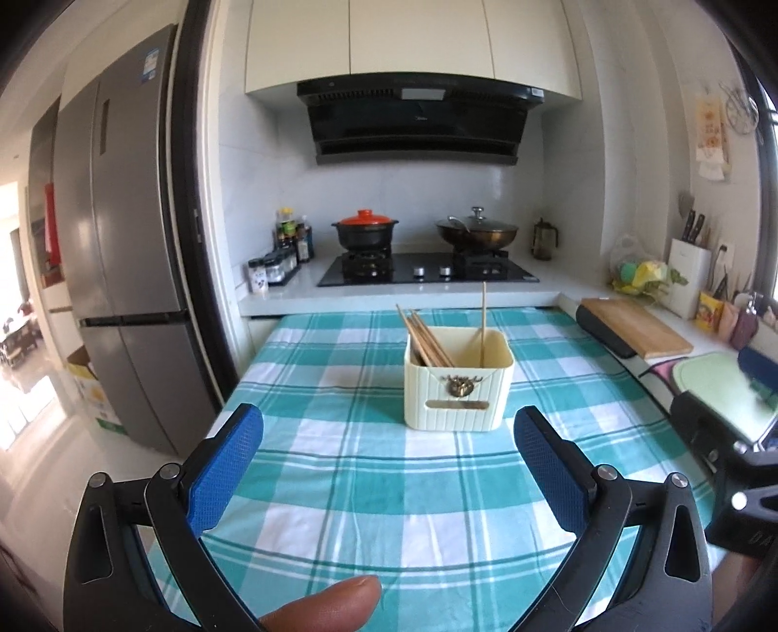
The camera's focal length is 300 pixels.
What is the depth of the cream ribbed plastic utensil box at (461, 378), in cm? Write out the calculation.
True size ≈ 15.5 cm
Edges: (404, 378), (511, 379)
Size in the image = √((511 − 404)² + (379 − 378)²) = 107 px
Depth = focal length × true size / size in the image = 300 × 15.5 / 107 = 43.5 cm
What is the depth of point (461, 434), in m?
0.447
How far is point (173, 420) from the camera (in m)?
1.031
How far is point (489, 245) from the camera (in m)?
1.002
